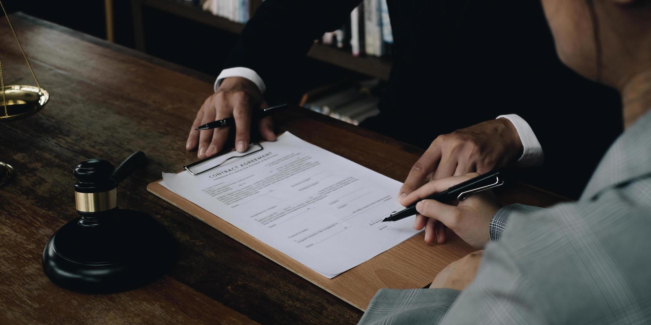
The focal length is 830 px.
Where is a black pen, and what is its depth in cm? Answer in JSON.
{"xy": [455, 192], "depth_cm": 85.6}
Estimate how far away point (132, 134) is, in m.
1.02
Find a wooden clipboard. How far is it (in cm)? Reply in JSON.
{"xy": [355, 279], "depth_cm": 78.4}
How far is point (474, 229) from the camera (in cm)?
83.2
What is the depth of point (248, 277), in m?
0.78
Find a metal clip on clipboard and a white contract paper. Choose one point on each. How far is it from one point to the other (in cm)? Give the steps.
Metal clip on clipboard: at (222, 162), depth ≈ 97.7 cm
White contract paper: at (300, 202), depth ≈ 89.5 cm
Gap across the image ≈ 10.4 cm
Depth gap = 97.7 - 89.5 = 8.2 cm
Distance = sqrt(gap across the image^2 + depth gap^2) = sqrt(10.4^2 + 8.2^2) = 13.2 cm
